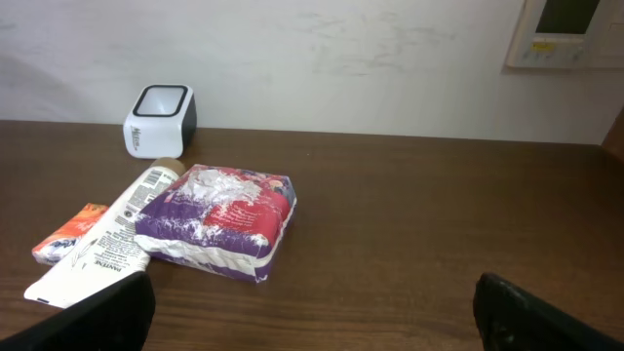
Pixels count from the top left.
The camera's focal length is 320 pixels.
The side of the image the orange packet must move toward to reach the tan cap located at (x=168, y=162) is the right.
The white tube is, relative to the gripper in this image, on the left.
For the white tube versus the tan cap located at (x=168, y=162) in the camera frame, the vertical direction is down.
With the white tube as reference, camera depth of the tan cap located at (x=168, y=162): farther.
Toward the orange packet, the tan cap located at (x=168, y=162) must move in the image in this vertical direction: down.
